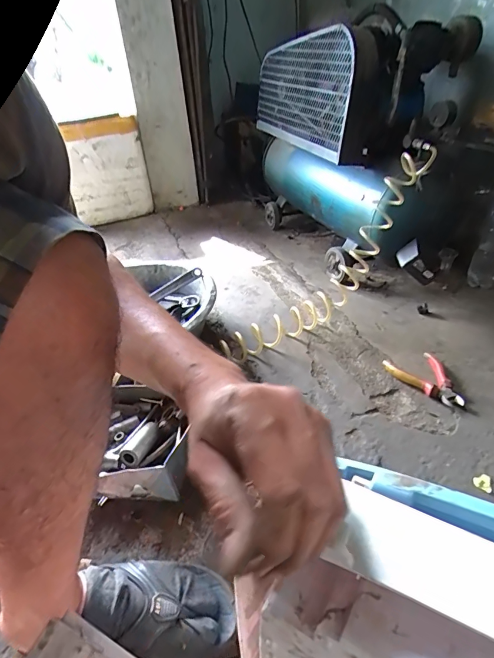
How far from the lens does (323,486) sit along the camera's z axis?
0.205 m

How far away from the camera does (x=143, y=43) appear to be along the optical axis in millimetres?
1475

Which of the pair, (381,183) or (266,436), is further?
(381,183)

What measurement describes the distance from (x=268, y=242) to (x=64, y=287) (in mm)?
1320

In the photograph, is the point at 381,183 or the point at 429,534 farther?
the point at 381,183

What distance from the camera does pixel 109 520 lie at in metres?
0.651

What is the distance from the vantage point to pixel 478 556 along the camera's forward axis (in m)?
0.236

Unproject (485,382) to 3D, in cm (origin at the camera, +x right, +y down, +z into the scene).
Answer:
(50.6, 11.4, 84.7)

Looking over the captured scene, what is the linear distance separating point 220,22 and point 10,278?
2.096 m

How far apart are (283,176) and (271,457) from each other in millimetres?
1382

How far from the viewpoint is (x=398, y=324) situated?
104.4 centimetres

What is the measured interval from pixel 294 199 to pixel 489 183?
1.953ft

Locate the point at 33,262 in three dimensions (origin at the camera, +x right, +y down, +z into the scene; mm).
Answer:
(-106, -33, 202)

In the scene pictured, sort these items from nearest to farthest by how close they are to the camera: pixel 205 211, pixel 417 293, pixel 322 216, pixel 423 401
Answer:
pixel 423 401
pixel 417 293
pixel 322 216
pixel 205 211

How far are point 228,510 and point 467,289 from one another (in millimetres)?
1188

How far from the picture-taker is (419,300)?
1.114 meters

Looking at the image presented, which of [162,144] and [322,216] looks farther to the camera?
[162,144]

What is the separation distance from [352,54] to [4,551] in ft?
3.523

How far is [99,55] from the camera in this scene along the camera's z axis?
4.933 feet

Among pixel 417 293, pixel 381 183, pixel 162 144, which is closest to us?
pixel 381 183

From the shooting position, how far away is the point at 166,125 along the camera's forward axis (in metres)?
1.608

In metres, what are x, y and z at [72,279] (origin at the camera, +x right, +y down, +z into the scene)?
(-0.096, -0.027, 0.223)

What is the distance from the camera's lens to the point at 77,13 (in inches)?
57.07
